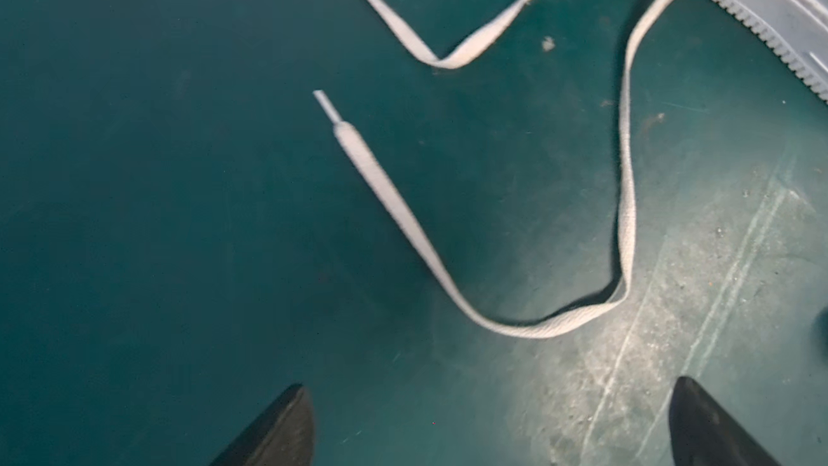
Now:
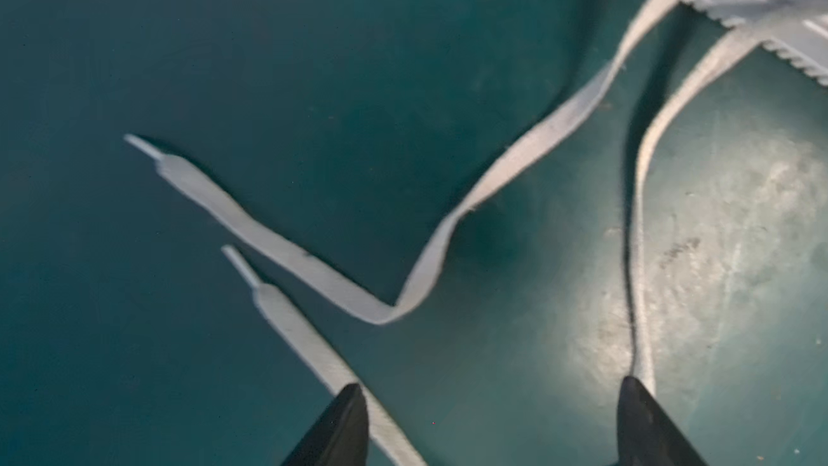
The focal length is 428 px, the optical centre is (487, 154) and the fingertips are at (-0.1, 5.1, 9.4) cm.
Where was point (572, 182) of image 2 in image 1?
[582, 67]
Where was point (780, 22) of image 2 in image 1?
out of view
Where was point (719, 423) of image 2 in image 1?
[683, 259]
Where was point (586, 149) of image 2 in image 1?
[591, 46]
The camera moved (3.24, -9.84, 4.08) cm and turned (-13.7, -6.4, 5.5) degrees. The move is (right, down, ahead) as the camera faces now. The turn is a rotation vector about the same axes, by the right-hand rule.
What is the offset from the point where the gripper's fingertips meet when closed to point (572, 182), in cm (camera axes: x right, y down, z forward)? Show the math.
Match in image 1: (582, 67)
Lens distortion: small
With the camera's turn undone = (582, 67) rotated by (13.7, 6.4, -5.5) degrees = (629, -65)
Parallax in y = -65 - 182 = -247 px
Pixels from centre = -65 - 154 = -219 px
Depth = (focal length × move down - pixels from centre × move ahead) / parallax = (428 × (-9.84) - (-219) × 4.08) / (-247) = (-4211.52 - (-893.52)) / (-247) = -3318 / (-247) = 13.4 cm
Right of the camera = (x - centre x) × depth / focal length = (572 - 487) × 13.4 / 428 = 2.7 cm
Down from the camera = (y - centre y) × depth / focal length = (182 - 154) × 13.4 / 428 = 0.9 cm
From the fingertips = (right, down, depth) - fingertips = (2.7, 0.9, 13.4) - (-0.1, 5.1, 9.4) = (2.8, -4.2, 4.0) cm
Between the fingers? no
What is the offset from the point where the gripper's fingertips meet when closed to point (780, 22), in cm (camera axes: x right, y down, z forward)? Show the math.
Match in image 1: out of view, so can't triangulate
Estimated depth ≈ 10.6 cm
Right of the camera ≈ 7.3 cm
Down from the camera ≈ -3.1 cm
From the fingertips = (right, down, depth) - fingertips = (7.3, -3.1, 10.6) - (-0.1, 5.1, 9.4) = (7.4, -8.2, 1.2) cm
Between the fingers? no
